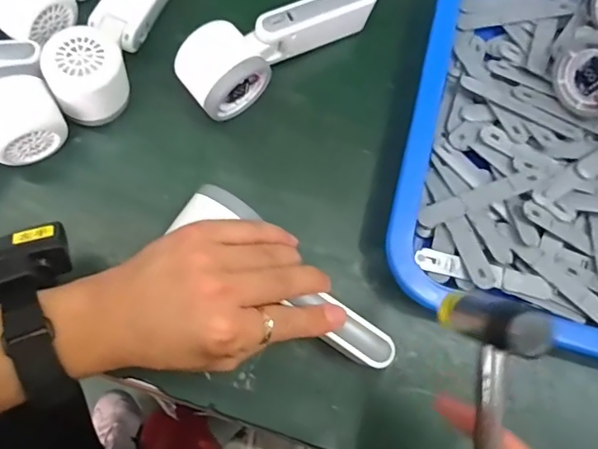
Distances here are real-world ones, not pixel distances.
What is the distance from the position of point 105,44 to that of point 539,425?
0.409m

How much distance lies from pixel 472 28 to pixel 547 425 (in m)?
0.309

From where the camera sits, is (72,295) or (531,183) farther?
(531,183)

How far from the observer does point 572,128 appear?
397 mm

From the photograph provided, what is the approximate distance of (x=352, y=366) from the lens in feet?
1.170

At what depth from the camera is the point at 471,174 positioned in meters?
0.383

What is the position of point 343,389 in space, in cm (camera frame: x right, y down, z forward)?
(2.9, 11.5, 35.2)

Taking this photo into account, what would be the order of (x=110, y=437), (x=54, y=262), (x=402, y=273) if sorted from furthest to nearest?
1. (x=110, y=437)
2. (x=402, y=273)
3. (x=54, y=262)

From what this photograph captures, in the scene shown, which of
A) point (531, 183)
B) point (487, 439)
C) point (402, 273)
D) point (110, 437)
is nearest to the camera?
point (487, 439)

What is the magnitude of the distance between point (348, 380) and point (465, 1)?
0.326 meters

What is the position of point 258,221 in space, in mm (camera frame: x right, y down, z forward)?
(-27, -2, 311)

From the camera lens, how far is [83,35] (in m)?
0.334

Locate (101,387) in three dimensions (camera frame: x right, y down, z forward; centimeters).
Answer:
(-42.0, 34.6, 98.4)

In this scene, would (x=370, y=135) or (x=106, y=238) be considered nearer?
(x=106, y=238)

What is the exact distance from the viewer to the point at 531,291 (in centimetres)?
36.8

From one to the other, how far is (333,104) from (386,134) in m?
0.050

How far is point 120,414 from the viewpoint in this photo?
2.816 feet

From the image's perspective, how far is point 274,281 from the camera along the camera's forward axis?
288 mm

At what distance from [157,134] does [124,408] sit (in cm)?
67.7

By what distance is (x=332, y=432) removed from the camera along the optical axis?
34.4 cm

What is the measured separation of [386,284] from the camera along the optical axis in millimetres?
375

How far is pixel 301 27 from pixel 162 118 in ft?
0.427

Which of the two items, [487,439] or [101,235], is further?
[101,235]
